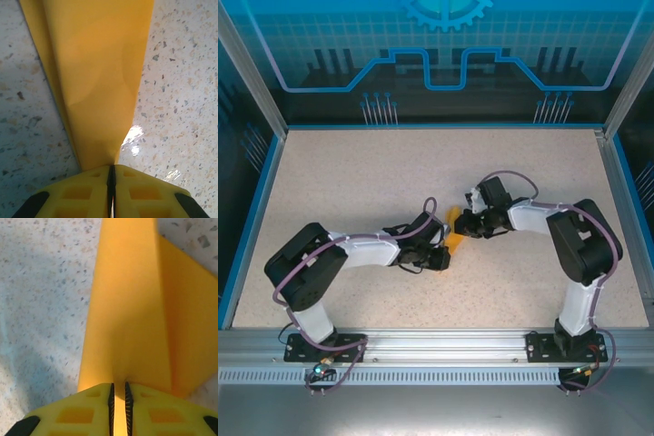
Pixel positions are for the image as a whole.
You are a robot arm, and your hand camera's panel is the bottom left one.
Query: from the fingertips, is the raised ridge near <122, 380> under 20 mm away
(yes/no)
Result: Yes.
